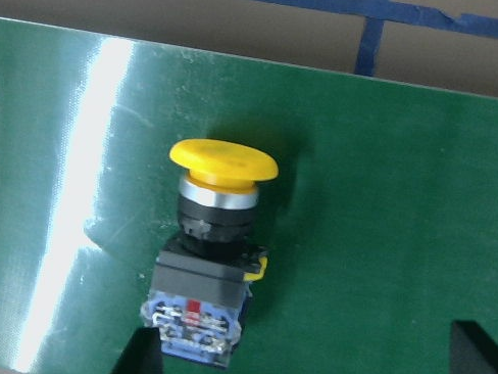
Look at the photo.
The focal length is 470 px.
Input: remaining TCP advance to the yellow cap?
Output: 0.9 cm
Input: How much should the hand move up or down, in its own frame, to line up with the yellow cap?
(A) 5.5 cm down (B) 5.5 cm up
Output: B
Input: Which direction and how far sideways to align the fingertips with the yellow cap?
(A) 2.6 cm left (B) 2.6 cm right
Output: A
